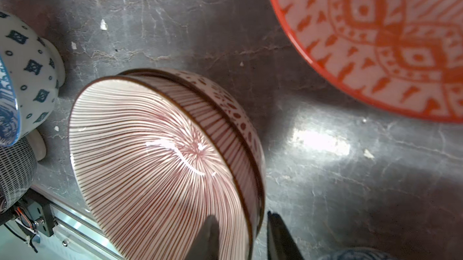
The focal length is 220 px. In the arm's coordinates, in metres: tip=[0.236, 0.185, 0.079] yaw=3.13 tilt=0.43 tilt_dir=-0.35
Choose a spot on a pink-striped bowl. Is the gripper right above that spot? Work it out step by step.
Pink-striped bowl: pixel (154, 168)
Spot straight below the gripper: (281, 147)
Gap right in the image ≈ -0.078 m
Gap up in the image ≈ -0.012 m
Image right, in the arm's axes = (cos(yaw), sin(yaw)) = (cos(3.13), sin(3.13)) = (-1.000, 0.012)
Image up, in the arm's axes = (-sin(yaw), cos(yaw)) = (-0.012, -1.000)
Move = gap right · image right + gap up · image up = -0.078 · (-1.000, 0.012) + (-0.012) · (-0.012, -1.000) = (0.078, 0.011) m
Target = tip + move = (0.236, 0.185) + (0.078, 0.011) = (0.314, 0.196) m
Length of the move = √(0.078² + 0.011²) = 0.079 m
Lined up (within 0.02 m)? 0.079 ≥ 0.02, so no
